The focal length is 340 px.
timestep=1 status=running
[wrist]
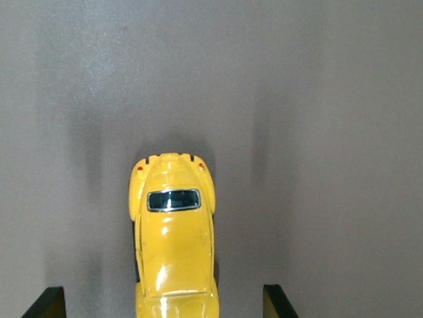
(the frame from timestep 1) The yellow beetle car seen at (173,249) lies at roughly 6.9 inches from the camera.
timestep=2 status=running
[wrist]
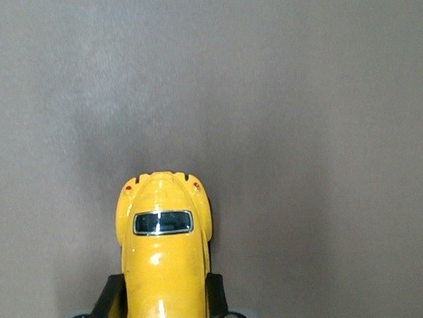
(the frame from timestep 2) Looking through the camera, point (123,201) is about 6.2 inches away.
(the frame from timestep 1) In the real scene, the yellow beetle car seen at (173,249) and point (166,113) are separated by 3.1 inches, point to point.
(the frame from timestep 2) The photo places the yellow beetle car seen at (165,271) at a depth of 5.7 inches.
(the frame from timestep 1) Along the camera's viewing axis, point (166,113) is 7.8 inches out.
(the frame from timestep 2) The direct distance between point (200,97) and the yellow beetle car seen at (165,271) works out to 3.5 inches.
